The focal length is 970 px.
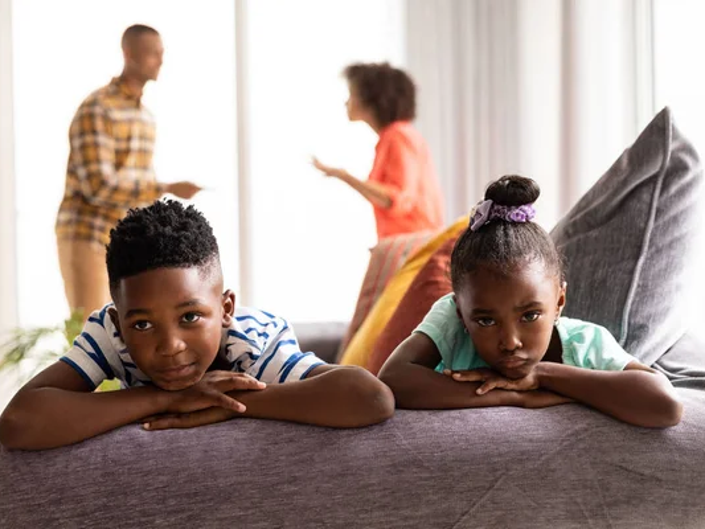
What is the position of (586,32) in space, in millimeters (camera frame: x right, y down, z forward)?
(867, -859, 3601)

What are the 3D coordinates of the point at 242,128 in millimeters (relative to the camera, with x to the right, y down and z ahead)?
(-503, -621, 4436)

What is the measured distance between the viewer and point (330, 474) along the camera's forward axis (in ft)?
4.22

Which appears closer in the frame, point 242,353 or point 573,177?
point 242,353

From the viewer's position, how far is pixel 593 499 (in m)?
1.34

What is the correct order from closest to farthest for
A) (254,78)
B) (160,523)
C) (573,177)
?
(160,523)
(573,177)
(254,78)

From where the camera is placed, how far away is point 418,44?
447 centimetres

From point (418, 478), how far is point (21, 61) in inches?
147

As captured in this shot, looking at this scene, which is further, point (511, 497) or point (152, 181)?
point (152, 181)

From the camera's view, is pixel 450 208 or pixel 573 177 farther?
pixel 450 208

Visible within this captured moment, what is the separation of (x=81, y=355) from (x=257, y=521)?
0.42 m

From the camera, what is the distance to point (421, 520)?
1.30 metres

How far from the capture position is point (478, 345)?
59.5 inches

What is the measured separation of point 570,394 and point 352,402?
337 millimetres

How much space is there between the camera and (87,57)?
4.51m

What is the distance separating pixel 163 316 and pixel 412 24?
3358 millimetres

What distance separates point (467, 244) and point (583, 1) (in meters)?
2.34

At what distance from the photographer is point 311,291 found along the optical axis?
14.8 feet

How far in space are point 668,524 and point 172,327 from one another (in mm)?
751

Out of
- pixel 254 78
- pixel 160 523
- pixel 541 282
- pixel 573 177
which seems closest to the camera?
pixel 160 523

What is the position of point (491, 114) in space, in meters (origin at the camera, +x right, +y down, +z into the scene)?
(0.61, -0.66, 4.26)

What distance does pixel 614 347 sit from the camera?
1572 millimetres

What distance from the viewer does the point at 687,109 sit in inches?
116
